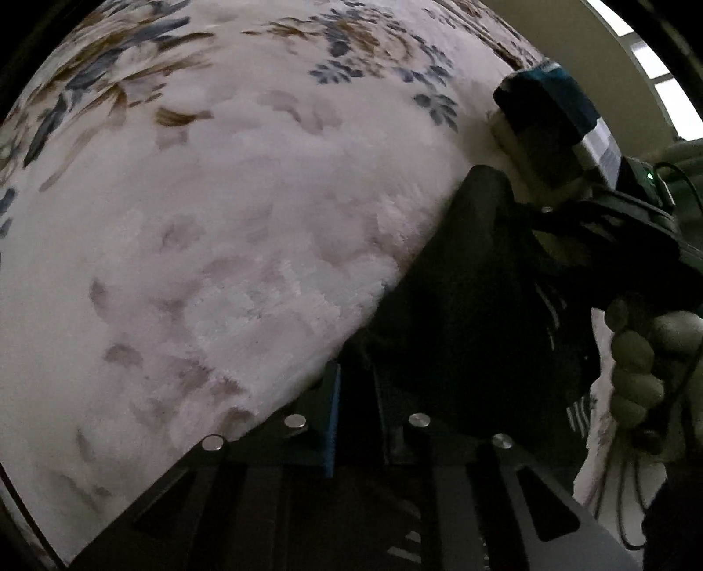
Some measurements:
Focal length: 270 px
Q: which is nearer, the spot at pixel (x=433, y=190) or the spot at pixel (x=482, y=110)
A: the spot at pixel (x=433, y=190)
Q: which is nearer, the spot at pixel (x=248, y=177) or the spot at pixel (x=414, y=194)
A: the spot at pixel (x=248, y=177)
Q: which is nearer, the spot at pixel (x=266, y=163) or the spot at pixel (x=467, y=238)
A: the spot at pixel (x=266, y=163)
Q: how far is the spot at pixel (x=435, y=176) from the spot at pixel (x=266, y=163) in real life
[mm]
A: about 136 mm
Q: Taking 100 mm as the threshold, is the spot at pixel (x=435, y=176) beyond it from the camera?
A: yes
